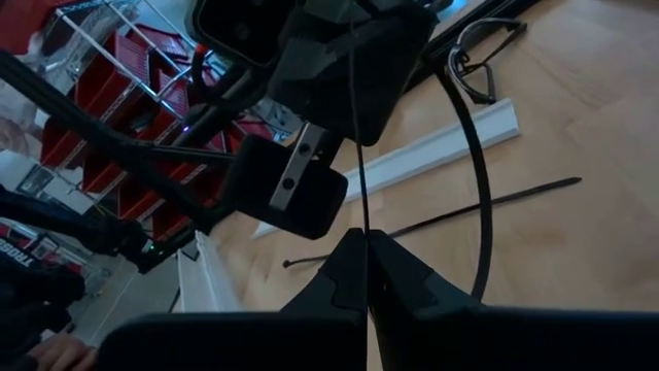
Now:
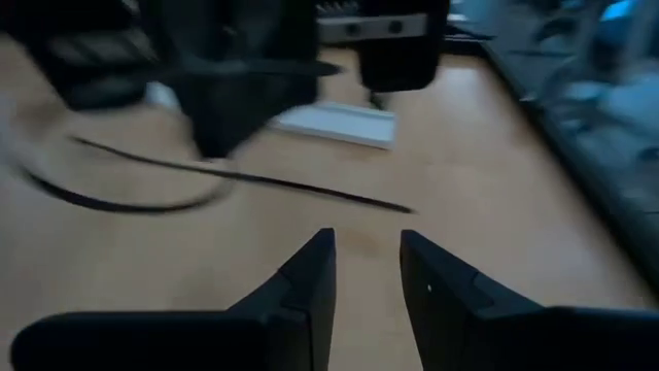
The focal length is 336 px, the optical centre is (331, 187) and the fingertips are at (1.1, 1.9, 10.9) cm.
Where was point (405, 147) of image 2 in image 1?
[534, 123]
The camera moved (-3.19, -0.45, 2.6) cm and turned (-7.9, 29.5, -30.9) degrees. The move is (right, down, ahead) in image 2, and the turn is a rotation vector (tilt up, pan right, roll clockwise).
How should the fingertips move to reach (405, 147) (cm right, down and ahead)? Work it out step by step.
Match in image 1: (534, 123)
Lens distortion: too large to triangulate
Depth ≈ 32.3 cm
Right of the camera = (x − centre x) × depth / focal length = (405 − 331) × 32.3 / 336 = 7.1 cm
Down from the camera = (y − centre y) × depth / focal length = (147 − 187) × 32.3 / 336 = -3.8 cm
Offset = (right, down, depth) − fingertips = (7.1, -3.8, 32.3) − (1.1, 1.9, 10.9) = (6.0, -5.7, 21.4) cm
Would the fingertips close on that exact spot? no
